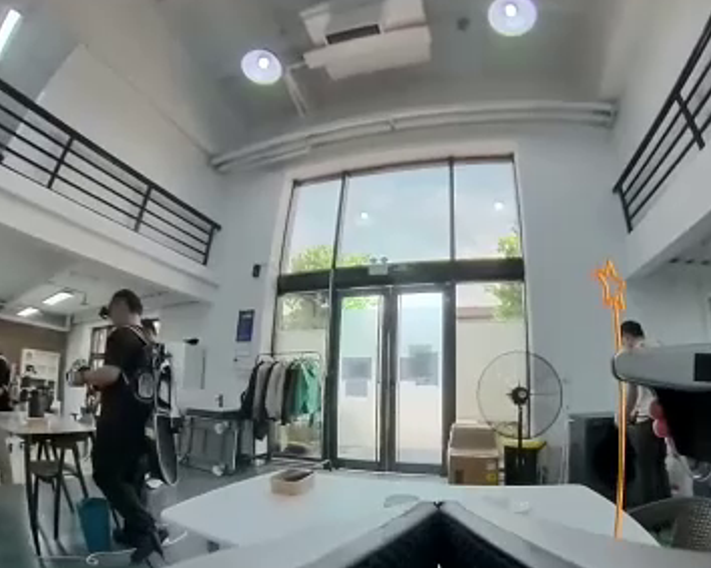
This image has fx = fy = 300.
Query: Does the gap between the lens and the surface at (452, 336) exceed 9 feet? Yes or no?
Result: yes
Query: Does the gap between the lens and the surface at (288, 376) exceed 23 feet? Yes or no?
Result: no
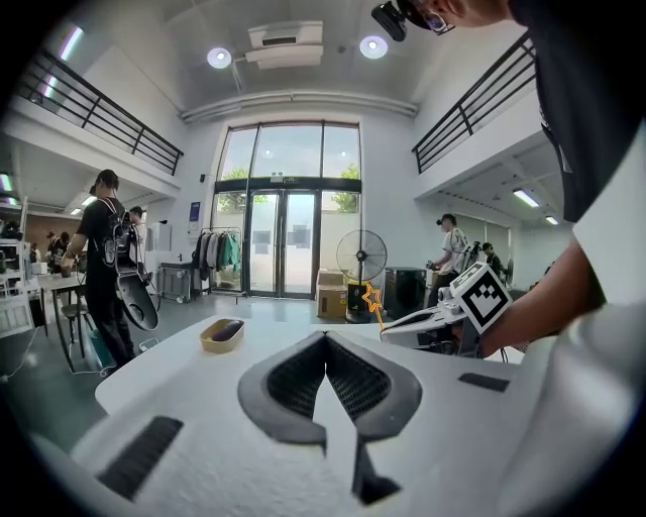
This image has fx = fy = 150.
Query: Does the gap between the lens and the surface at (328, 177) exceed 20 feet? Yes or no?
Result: no
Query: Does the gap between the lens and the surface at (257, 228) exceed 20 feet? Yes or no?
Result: no
